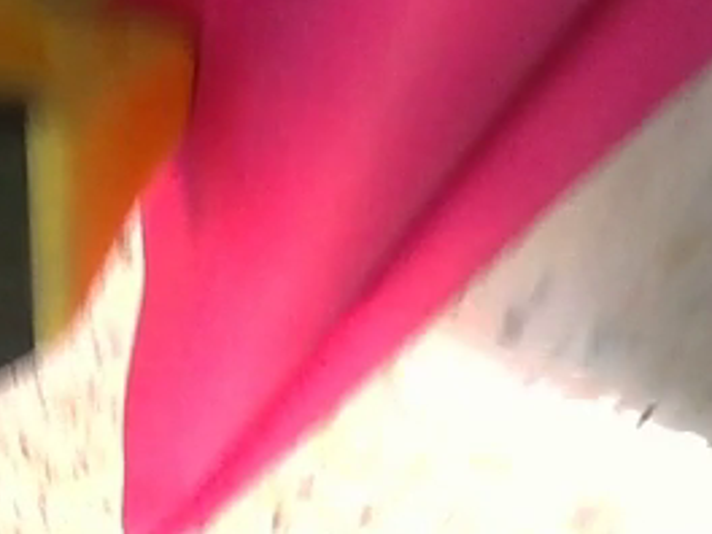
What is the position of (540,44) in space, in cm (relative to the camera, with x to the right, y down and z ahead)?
(1.7, -2.1, 10.0)

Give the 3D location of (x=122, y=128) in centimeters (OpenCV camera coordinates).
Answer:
(-2.6, -1.5, 11.3)

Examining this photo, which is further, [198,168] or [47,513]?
[47,513]

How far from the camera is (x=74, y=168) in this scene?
104 millimetres

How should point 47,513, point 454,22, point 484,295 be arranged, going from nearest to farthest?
point 454,22 < point 484,295 < point 47,513

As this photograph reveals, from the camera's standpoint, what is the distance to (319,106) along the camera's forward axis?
0.362 feet

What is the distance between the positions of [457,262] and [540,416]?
0.019 metres

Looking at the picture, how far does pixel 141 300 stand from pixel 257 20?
0.171ft

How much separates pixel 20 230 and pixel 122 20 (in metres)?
0.033

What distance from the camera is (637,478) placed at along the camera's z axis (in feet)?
0.378

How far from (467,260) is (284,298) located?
0.83 inches

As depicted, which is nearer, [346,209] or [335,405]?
[346,209]

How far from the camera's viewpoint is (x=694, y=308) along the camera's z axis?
0.107m

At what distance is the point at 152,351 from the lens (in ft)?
0.488

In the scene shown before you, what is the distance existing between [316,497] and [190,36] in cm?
6.3

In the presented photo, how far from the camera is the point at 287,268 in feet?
0.393

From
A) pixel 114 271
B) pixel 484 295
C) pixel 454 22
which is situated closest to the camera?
pixel 454 22

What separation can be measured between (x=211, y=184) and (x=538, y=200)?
0.132 ft

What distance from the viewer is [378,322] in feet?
0.411

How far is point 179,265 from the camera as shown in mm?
141

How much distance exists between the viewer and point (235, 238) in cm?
12.6

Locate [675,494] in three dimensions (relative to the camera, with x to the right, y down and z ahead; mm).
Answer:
(32, 23, 113)
